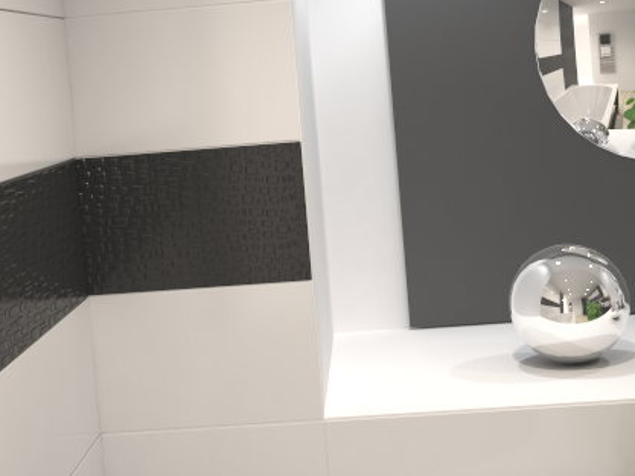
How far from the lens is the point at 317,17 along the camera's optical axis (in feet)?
11.4

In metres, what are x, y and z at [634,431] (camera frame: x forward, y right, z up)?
(2.71, 0.62, -0.38)

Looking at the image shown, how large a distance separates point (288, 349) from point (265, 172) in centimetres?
36

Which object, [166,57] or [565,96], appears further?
[565,96]

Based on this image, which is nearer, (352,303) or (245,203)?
(245,203)

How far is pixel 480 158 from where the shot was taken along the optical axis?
3471mm

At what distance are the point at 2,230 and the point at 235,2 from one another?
761 mm

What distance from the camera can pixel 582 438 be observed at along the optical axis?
2718 millimetres

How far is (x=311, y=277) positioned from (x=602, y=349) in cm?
69

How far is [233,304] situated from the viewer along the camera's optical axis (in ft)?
8.89

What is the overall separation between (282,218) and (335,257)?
876 millimetres

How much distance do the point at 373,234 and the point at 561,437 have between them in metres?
0.97

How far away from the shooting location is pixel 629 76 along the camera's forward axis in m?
3.39

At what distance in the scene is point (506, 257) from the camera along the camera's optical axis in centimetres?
350

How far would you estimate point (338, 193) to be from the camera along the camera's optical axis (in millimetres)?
3523

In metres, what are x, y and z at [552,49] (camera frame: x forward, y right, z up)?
(3.41, 0.59, 0.48)

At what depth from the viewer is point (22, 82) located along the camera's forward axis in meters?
2.29

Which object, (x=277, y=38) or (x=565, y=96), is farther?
(x=565, y=96)

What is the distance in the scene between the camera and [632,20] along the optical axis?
11.0ft

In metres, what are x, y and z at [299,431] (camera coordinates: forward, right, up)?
(2.74, -0.04, -0.38)

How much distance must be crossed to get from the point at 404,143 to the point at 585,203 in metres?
0.48
